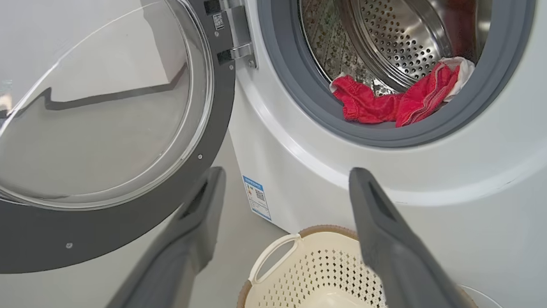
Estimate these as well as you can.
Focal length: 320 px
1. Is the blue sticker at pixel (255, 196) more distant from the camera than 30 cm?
yes
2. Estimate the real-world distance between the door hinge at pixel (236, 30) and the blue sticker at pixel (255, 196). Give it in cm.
36.7 cm
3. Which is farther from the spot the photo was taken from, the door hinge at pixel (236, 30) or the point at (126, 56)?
the door hinge at pixel (236, 30)
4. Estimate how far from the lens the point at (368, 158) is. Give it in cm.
44.4 cm
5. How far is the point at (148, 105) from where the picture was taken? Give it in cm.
43.2 cm
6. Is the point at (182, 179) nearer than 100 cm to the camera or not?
yes
